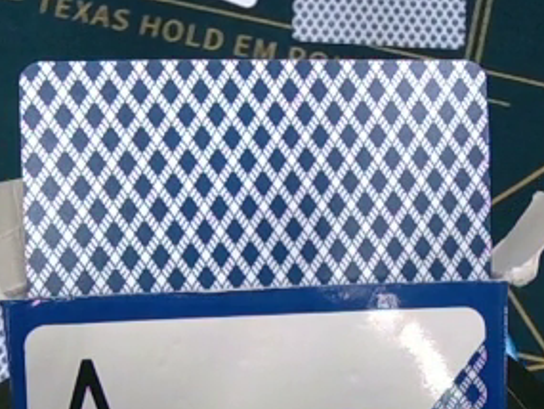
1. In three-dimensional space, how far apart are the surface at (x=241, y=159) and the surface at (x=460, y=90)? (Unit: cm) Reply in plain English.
~3 cm
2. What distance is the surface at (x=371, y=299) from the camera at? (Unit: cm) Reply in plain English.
10 cm, roughly.
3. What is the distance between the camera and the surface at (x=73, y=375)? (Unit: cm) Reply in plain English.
Looks like 9 cm.
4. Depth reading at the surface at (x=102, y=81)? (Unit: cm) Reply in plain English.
Around 10 cm.
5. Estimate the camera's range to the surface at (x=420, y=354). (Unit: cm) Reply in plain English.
10 cm or so.
